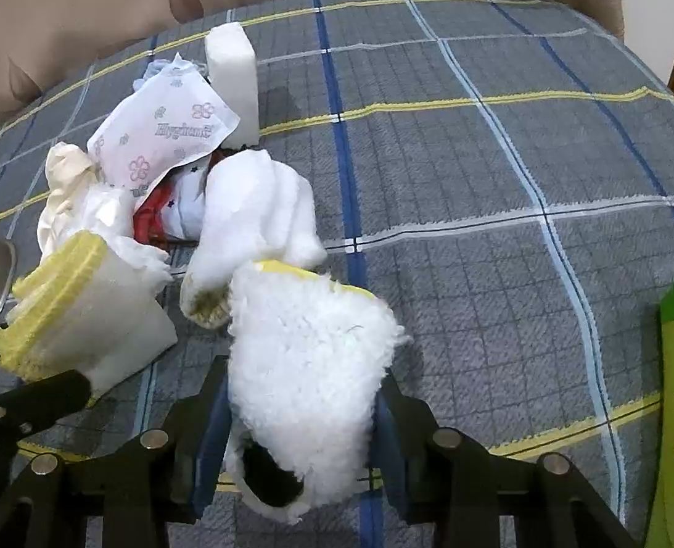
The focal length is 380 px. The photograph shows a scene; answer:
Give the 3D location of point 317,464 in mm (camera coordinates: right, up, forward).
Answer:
(-4, -49, 88)

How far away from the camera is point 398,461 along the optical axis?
0.076 m

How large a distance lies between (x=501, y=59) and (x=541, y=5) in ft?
0.621

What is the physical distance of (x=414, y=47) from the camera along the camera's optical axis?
0.938 ft

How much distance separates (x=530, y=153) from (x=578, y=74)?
5.27 inches

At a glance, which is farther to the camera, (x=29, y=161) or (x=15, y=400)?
(x=29, y=161)

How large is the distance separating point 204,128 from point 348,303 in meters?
0.141

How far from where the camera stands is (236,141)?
231 mm

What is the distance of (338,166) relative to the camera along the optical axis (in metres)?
0.218

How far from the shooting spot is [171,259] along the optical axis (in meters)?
0.198

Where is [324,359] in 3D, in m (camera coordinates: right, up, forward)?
(-0.003, -0.022, 0.095)

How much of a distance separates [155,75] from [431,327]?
0.738ft

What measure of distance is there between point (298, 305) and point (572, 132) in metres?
0.225

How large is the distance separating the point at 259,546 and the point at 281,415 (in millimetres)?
75

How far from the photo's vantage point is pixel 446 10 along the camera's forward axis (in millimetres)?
326

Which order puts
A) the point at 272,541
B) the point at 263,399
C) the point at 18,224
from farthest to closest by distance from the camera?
the point at 18,224 > the point at 272,541 > the point at 263,399

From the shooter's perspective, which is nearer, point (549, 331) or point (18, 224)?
point (549, 331)

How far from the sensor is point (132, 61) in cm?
36.6

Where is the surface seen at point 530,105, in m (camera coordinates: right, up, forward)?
(0.140, 0.117, 0.226)

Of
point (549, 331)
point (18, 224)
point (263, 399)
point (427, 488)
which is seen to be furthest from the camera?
point (18, 224)

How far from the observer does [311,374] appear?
0.094 metres

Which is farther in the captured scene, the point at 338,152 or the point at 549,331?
the point at 338,152

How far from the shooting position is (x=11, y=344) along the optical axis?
0.106 metres
